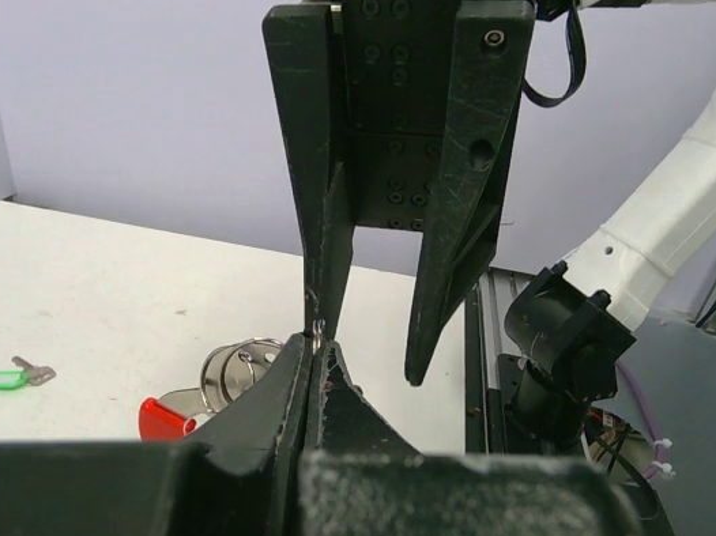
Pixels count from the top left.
1. Estimate depth: the spot at pixel (70,184).
a: 151.0cm b: 44.0cm c: 81.5cm
c
2. The spot at pixel (398,215) or the spot at pixel (508,42): which one is nearer the camera?
a: the spot at pixel (508,42) b: the spot at pixel (398,215)
a
3. Would you say the spot at pixel (166,68) sits under 40cm away from the camera?
a: Yes b: No
b
4. Which has the larger depth value, the spot at pixel (618,155) or the spot at pixel (660,532)?
a: the spot at pixel (660,532) b: the spot at pixel (618,155)
b
5. Find the real distance, not the image one, between the spot at pixel (166,68) and the spot at pixel (576,312).
a: 96.8cm b: 59.8cm
b
6. Find the depth of the spot at pixel (576,312).
a: 14.2cm b: 24.0cm c: 40.7cm
c
